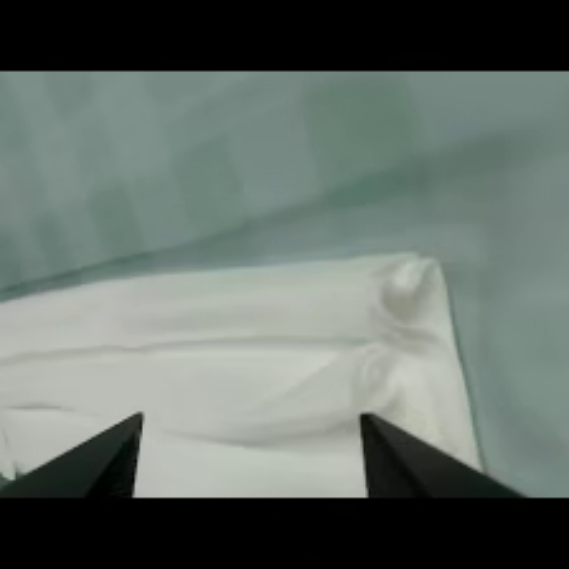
| range to point (382, 285) | 20 centimeters |
| 3D dist point (524, 191) to point (488, 250) | 2 centimeters |
| point (194, 290) depth | 28 centimeters |
| point (275, 326) camera distance | 25 centimeters |
